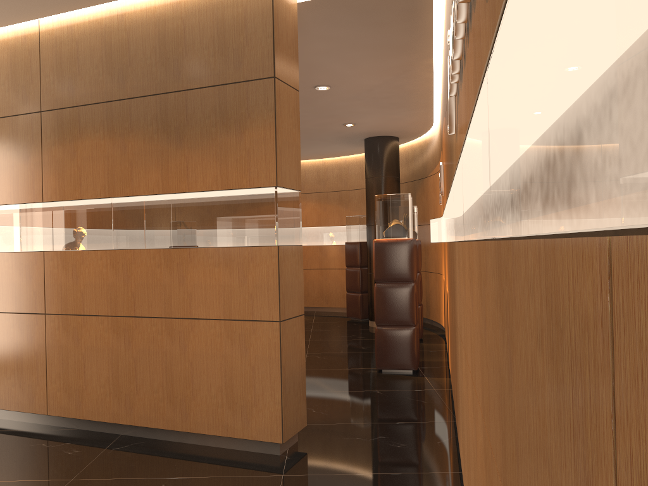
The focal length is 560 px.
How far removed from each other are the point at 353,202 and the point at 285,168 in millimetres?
7930

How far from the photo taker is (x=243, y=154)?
154 inches

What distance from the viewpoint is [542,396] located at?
689 mm

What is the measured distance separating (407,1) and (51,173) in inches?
124

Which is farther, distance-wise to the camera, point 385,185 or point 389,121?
point 385,185

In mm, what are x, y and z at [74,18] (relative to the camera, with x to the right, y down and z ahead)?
(-1986, -1794, 4476)

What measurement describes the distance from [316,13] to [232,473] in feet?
11.4

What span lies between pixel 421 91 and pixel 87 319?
465 centimetres

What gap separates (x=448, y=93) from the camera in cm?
264

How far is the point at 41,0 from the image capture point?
13.7 ft

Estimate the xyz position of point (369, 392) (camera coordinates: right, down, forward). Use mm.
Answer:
(442, 1457, 5488)

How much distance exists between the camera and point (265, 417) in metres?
3.86

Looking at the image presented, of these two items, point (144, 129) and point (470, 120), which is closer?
point (470, 120)

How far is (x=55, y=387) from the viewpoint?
457cm

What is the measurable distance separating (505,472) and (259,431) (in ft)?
9.87

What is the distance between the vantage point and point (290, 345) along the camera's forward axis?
3950 millimetres

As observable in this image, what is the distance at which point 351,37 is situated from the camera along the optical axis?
16.6 feet

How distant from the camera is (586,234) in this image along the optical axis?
49 centimetres

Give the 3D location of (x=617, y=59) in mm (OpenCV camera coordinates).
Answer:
(209, -130, 398)

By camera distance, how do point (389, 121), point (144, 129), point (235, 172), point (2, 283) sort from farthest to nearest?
point (389, 121) → point (2, 283) → point (144, 129) → point (235, 172)

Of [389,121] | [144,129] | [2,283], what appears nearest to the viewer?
[144,129]

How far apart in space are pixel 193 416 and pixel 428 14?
11.9 feet

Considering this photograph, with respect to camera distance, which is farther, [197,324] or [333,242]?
[333,242]
